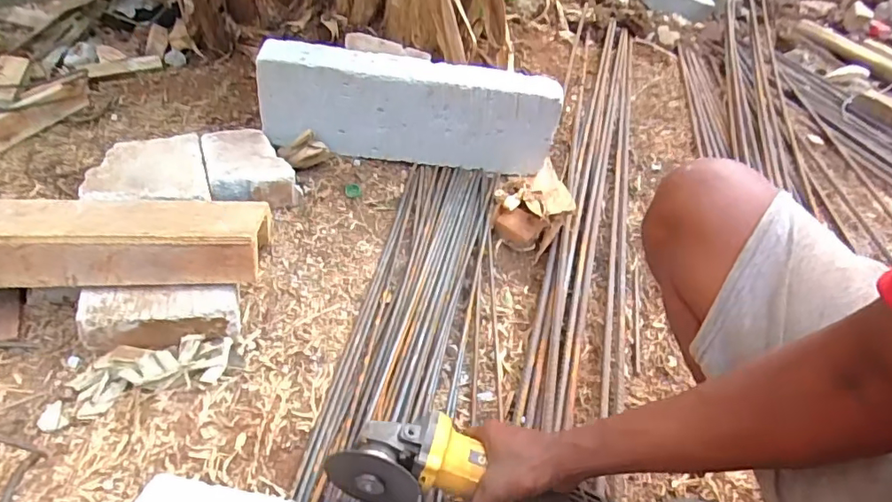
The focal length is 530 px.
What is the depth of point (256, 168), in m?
1.004
